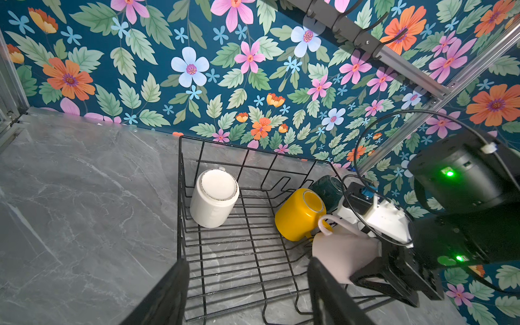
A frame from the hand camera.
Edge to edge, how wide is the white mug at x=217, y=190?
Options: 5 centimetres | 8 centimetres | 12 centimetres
8 centimetres
